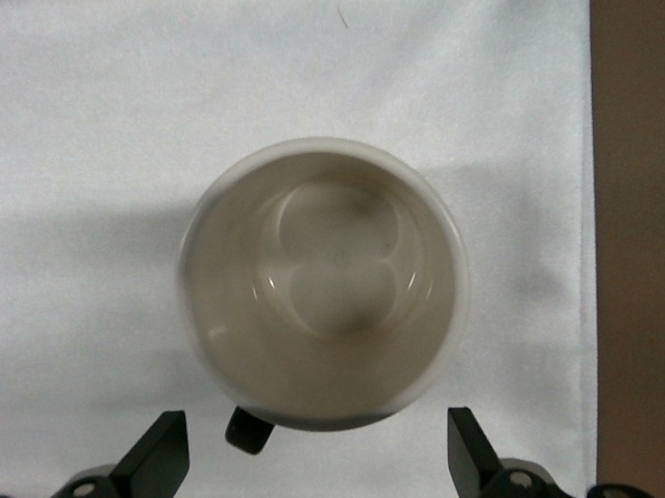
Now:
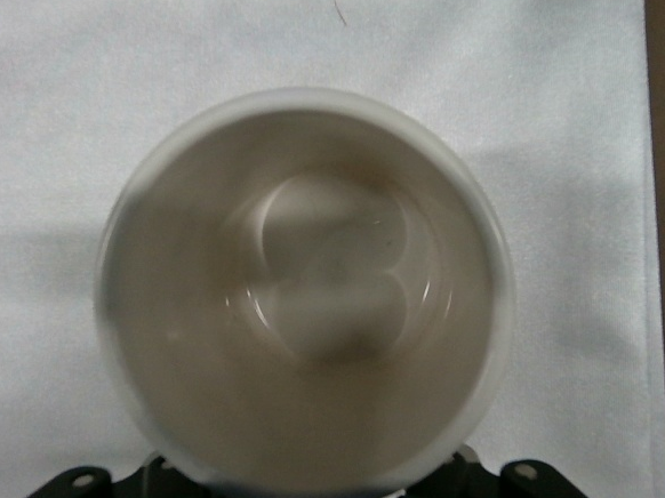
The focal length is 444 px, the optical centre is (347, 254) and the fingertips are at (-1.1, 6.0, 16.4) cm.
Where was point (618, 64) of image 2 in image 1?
[564, 67]
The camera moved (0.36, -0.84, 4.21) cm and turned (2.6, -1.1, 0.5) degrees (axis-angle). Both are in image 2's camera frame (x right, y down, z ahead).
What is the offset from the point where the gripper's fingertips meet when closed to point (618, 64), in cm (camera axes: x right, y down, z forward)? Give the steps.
Same point in image 1: (564, 67)
Lens distortion: small
With the camera's turn undone = (564, 67) rotated by (-2.6, 1.1, -0.5) degrees = (569, 87)
Disparity in x = 569 - 618 = -49 px
Pixels from centre = 569 - 347 = 222 px
Depth = (focal length * move right - pixels from centre * move ahead) / disparity = (444 * 0.36 - 222 * 4.21) / (-49) = (159.84 - 934.62) / (-49) = -774.78 / (-49) = 15.8 cm
Right of the camera ≈ 9.8 cm
Down from the camera ≈ -6.9 cm
From the fingertips = (right, down, depth) - fingertips = (9.8, -6.9, 15.8) - (-1.1, 6.0, 16.4) = (10.9, -12.9, -0.6) cm
If I closed now, would that point be between the fingertips? no
